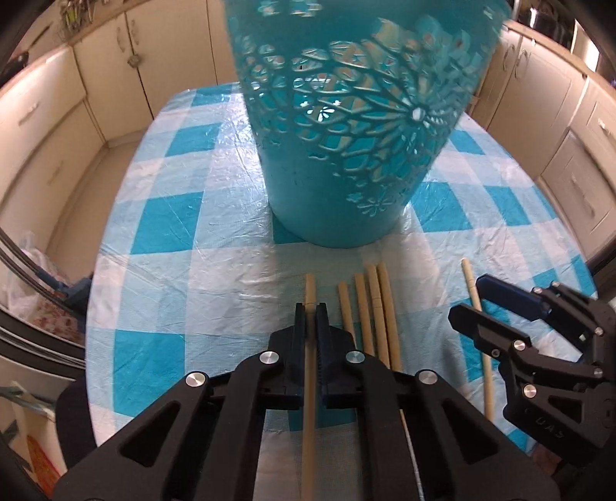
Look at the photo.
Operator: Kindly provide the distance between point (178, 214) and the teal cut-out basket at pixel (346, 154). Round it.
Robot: Going straight from point (178, 214) to the teal cut-out basket at pixel (346, 154) covers 0.14 metres.
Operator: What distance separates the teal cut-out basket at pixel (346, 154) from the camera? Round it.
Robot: The teal cut-out basket at pixel (346, 154) has a depth from the camera of 0.09 metres.
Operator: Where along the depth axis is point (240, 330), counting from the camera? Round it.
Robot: Point (240, 330) lies at roughly 0.12 metres from the camera.
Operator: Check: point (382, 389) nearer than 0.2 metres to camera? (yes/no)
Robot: yes
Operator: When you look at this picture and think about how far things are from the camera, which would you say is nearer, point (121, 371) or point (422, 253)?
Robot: Of point (121, 371) and point (422, 253), the one in front from the camera's view is point (121, 371).
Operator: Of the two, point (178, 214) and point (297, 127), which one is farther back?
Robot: Ranking point (178, 214) and point (297, 127) by depth, the farther comes out as point (178, 214).
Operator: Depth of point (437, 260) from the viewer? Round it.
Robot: The z-distance from the camera to point (437, 260) is 0.15 metres.
